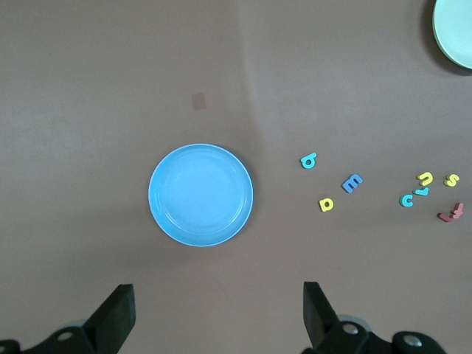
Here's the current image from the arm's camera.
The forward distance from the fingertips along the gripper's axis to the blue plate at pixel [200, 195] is 0.40 metres.
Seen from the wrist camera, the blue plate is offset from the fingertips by 0.06 metres to the left.
